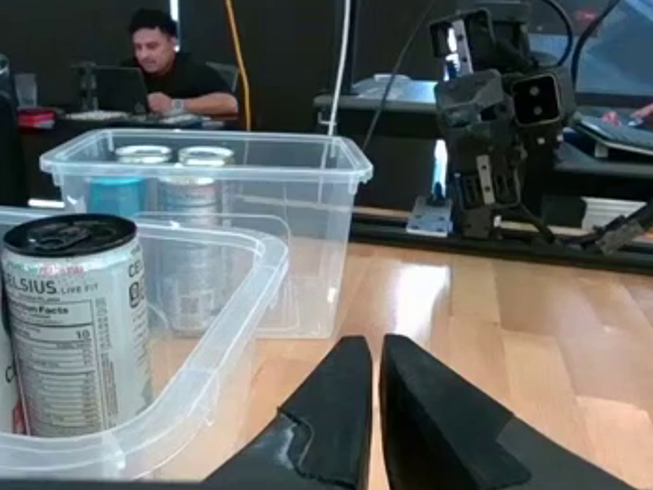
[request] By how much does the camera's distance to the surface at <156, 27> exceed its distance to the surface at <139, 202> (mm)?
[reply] The gap is 2240 millimeters.
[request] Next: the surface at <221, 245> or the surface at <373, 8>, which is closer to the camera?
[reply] I'd say the surface at <221, 245>.
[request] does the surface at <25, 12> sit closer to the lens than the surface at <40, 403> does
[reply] No
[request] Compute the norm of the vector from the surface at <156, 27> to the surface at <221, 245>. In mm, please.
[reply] Close to 2696 millimeters.
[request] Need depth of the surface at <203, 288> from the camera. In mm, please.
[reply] Its depth is about 303 millimeters.
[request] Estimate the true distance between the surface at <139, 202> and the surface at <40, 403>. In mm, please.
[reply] Approximately 241 millimeters.
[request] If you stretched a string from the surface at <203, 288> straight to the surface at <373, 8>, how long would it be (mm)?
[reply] Around 2764 millimeters.
